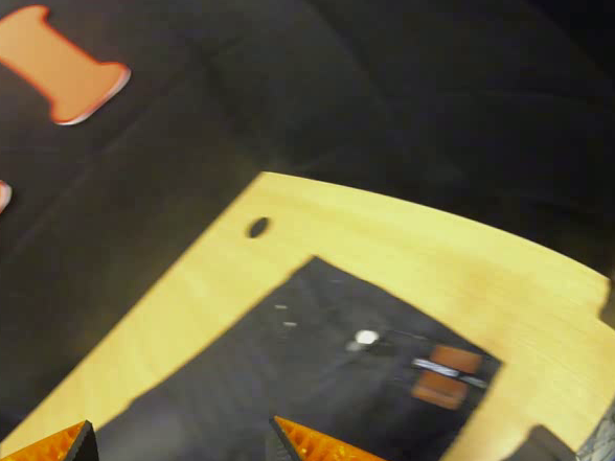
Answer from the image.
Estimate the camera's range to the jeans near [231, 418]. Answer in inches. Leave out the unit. 13.5
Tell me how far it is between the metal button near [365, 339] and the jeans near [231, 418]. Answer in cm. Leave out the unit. 19.5
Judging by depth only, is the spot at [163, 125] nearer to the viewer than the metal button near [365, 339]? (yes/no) no
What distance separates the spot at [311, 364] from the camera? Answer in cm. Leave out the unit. 36.7
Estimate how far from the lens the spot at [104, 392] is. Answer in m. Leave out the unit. 0.472
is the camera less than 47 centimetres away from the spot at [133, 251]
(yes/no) no
